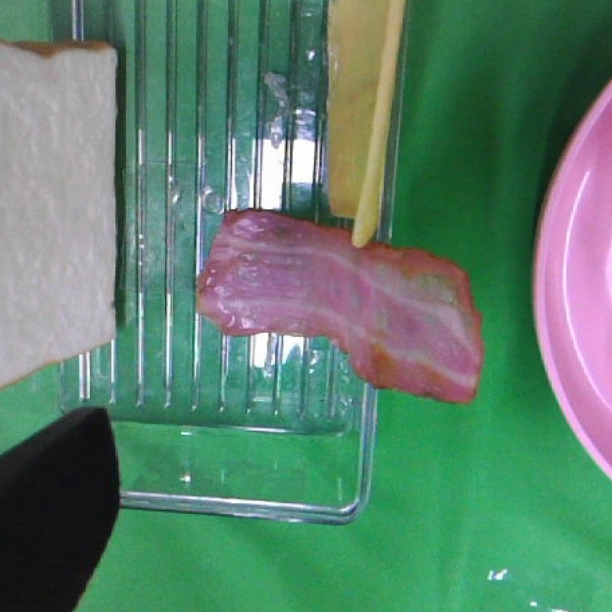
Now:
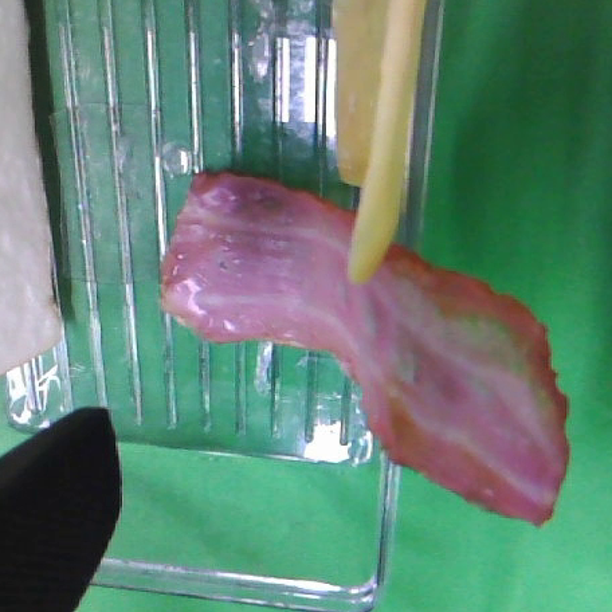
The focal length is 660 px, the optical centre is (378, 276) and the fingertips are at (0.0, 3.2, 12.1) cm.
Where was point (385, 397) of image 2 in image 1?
[367, 346]
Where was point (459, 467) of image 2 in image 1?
[418, 377]
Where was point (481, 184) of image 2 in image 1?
[429, 216]
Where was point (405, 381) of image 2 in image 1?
[381, 329]
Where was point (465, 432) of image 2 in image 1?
[421, 352]
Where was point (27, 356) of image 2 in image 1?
[94, 344]
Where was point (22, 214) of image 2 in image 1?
[101, 237]
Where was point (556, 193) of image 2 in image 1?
[479, 223]
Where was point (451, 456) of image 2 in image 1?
[413, 372]
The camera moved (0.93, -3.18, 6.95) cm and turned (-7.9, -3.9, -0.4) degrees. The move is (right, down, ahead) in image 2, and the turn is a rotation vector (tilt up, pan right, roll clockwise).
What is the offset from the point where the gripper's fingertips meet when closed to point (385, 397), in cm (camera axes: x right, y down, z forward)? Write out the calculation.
Match in image 1: (367, 346)
Lens distortion: small
Without the rotation = (367, 346) rotated by (7.9, 3.9, 0.4) degrees = (412, 255)
Shift in y = 255 − 397 = -142 px
Pixels from centre = 255 − 276 = -21 px
Depth = (focal length × move down − pixels from centre × move ahead) ÷ shift = (660 × (-3.18) − (-21) × 6.95) ÷ (-142) = (-2098.8 − (-145.95)) ÷ (-142) = -1952.85 ÷ (-142) = 13.8 cm
Right of the camera = (x − centre x) × depth ÷ focal length = (385 − 378) × 13.8 ÷ 660 = 0.1 cm
Down from the camera = (y − centre y) × depth ÷ focal length = (397 − 276) × 13.8 ÷ 660 = 2.5 cm
From the fingertips = (right, down, depth) − fingertips = (0.1, 2.5, 13.8) − (0.0, 3.2, 12.1) = (0.1, -0.7, 1.7) cm
If I closed now, would that point be between the fingertips? no
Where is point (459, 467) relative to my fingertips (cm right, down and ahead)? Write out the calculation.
Match in image 1: (418, 377)
Lens distortion: small
Without the rotation = (418, 377) rotated by (7.9, 3.9, 0.4) degrees = (462, 286)
Shift in y = 286 − 467 = -181 px
Pixels from centre = 286 − 276 = 10 px
Depth = (focal length × move down − pixels from centre × move ahead) ÷ shift = (660 × (-3.18) − 10 × 6.95) ÷ (-181) = (-2098.8 − 69.5) ÷ (-181) = -2168.3 ÷ (-181) = 12.0 cm
Right of the camera = (x − centre x) × depth ÷ focal length = (459 − 378) × 12.0 ÷ 660 = 1.5 cm
Down from the camera = (y − centre y) × depth ÷ focal length = (467 − 276) × 12.0 ÷ 660 = 3.5 cm
From the fingertips = (right, down, depth) − fingertips = (1.5, 3.5, 12.0) − (0.0, 3.2, 12.1) = (1.5, 0.3, -0.1) cm
If I closed now, would that point be between the fingertips? yes
